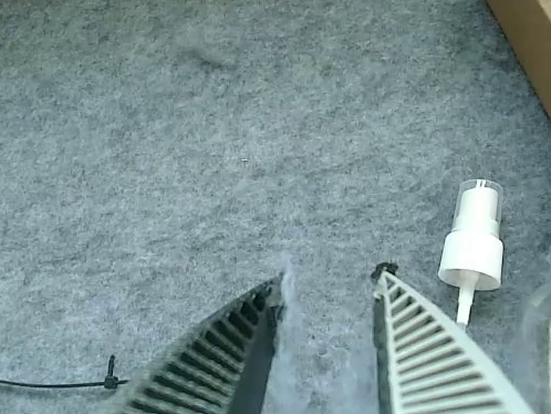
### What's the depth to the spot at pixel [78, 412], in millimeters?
approx. 216 mm

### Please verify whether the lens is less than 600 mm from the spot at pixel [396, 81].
yes

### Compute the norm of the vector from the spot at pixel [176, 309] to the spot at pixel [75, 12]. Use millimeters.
approx. 211 mm

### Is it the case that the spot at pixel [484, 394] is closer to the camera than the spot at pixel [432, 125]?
yes

